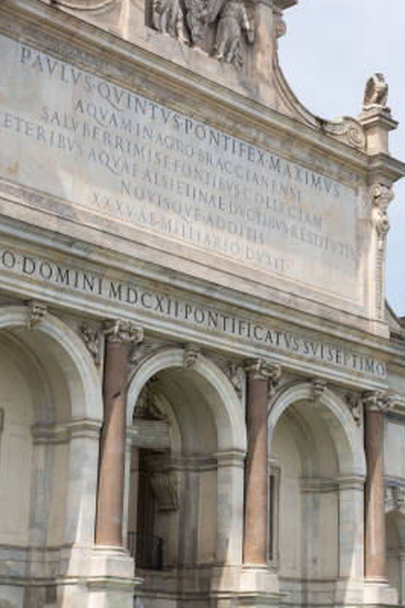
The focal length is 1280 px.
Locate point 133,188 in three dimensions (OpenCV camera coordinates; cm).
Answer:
(-156, -261, 2887)

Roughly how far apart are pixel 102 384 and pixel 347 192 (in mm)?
11110

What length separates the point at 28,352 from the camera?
1078 inches

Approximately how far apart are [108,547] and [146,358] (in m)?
4.35

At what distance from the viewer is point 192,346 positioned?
28945mm

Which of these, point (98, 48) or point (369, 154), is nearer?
point (98, 48)

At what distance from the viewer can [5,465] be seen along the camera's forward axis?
88.3 feet

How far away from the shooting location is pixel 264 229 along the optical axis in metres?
32.0

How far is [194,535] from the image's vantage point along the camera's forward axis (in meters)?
30.3

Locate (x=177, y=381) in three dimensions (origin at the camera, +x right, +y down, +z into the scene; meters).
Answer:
(-0.60, 1.84, 30.34)

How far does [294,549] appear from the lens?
33.4 metres

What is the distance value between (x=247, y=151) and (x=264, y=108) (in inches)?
45.0

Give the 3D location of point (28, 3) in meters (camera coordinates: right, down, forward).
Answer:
(-3.70, -6.36, 27.09)

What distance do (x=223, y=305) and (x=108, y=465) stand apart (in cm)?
503

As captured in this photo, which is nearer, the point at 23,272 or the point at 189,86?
the point at 23,272

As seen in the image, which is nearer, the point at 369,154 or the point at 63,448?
the point at 63,448

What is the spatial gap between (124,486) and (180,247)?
580 cm

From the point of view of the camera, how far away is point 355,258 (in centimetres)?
3484

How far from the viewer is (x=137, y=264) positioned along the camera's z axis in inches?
1082

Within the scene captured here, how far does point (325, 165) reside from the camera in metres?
34.3

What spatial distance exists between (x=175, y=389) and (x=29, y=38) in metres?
8.90
